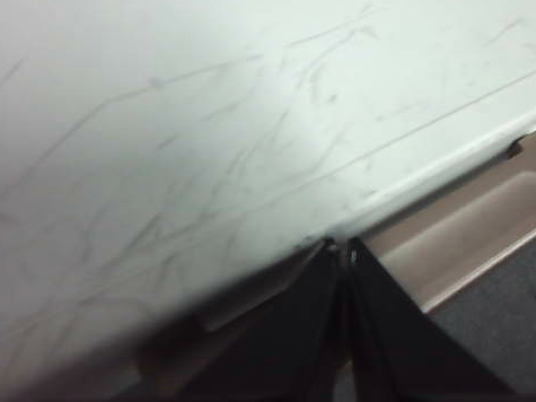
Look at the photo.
Question: The handle sits on which side of the fingers, left or right?
a: right
b: left
Answer: a

Question: In this picture, how far from the camera is the handle?
a: 233 millimetres
b: 148 millimetres
Answer: b

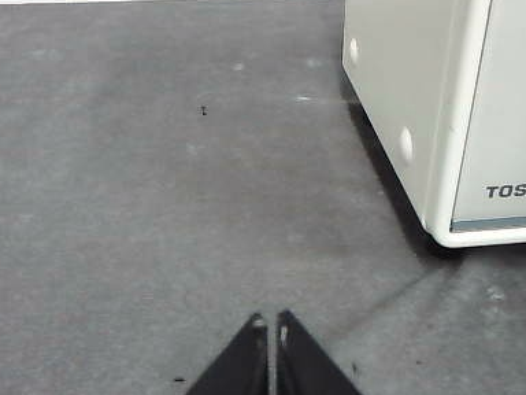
Question: The oven near x=428, y=44 sits on which side of the fingers, left or right?
a: left
b: right
Answer: b

Question: In this picture, how far from the camera is the oven near x=428, y=44?
a: 269 millimetres
b: 406 millimetres
Answer: a

